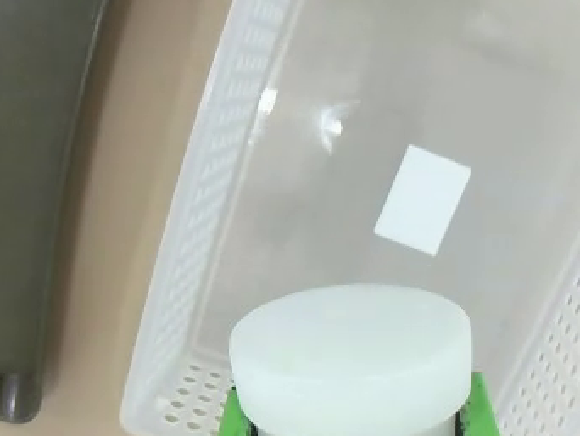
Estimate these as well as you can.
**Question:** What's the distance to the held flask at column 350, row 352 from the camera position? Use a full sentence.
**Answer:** From where the picture was taken, the held flask at column 350, row 352 is about 0.122 meters away.

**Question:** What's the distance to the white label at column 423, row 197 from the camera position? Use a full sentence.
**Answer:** From where the picture was taken, the white label at column 423, row 197 is about 0.312 meters away.

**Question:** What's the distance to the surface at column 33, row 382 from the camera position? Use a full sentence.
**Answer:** From where the picture was taken, the surface at column 33, row 382 is about 0.349 meters away.

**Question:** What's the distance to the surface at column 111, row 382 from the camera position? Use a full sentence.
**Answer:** From where the picture was taken, the surface at column 111, row 382 is about 0.360 meters away.

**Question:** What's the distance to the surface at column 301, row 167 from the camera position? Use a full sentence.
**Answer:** From where the picture was taken, the surface at column 301, row 167 is about 0.315 meters away.

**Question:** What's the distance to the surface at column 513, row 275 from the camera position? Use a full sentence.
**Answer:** From where the picture was taken, the surface at column 513, row 275 is about 0.317 meters away.

